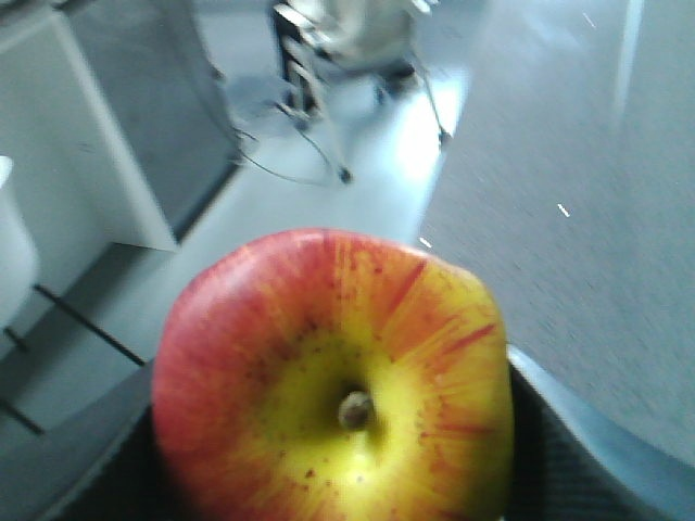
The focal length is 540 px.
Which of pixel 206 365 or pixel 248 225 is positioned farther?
pixel 248 225

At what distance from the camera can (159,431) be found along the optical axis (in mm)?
87

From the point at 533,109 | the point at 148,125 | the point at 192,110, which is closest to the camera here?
the point at 533,109

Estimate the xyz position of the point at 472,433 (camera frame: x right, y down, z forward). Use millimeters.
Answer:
(20, 30, 84)

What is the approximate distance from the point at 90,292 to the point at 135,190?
428 millimetres

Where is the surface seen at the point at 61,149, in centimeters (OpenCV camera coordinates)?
(-98.5, -32.5, 188.6)

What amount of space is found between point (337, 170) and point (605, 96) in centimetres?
154.2

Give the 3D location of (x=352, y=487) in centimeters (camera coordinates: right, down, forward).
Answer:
(0.1, 3.8, 8.4)

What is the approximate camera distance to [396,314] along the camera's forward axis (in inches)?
3.55

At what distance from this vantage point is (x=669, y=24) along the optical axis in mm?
1033

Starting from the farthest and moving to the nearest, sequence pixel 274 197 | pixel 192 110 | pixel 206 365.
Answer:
pixel 274 197 > pixel 192 110 > pixel 206 365

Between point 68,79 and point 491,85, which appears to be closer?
point 491,85

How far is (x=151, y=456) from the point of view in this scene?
0.282ft

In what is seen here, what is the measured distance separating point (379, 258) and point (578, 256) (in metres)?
0.609

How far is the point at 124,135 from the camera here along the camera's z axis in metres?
1.802

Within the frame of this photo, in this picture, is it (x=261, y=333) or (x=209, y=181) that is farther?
(x=209, y=181)

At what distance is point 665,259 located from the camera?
2.010ft

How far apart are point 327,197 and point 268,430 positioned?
2.154 meters

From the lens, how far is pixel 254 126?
277.8 cm

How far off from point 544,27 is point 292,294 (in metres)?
1.194

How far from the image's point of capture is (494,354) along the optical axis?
89 mm

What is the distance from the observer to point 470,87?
95.3 cm

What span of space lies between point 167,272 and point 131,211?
0.266 meters
